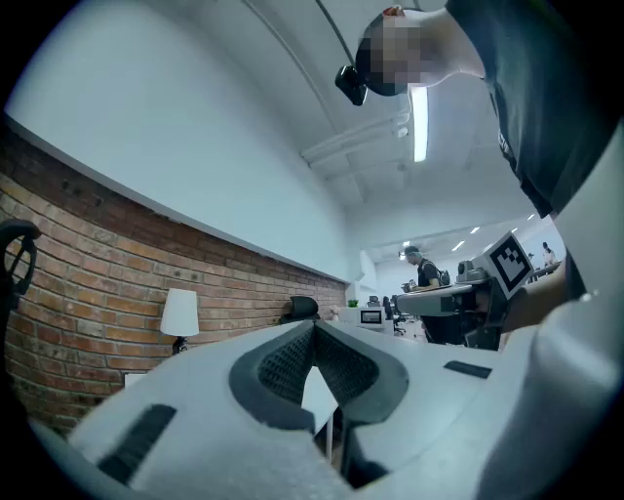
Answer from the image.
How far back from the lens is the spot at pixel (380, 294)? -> It's about 4.90 meters away.
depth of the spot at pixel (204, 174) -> I'd say 0.58 meters.
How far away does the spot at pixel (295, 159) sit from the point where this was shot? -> Maybe 1.52 meters.
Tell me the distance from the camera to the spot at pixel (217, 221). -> Approximately 0.64 meters.
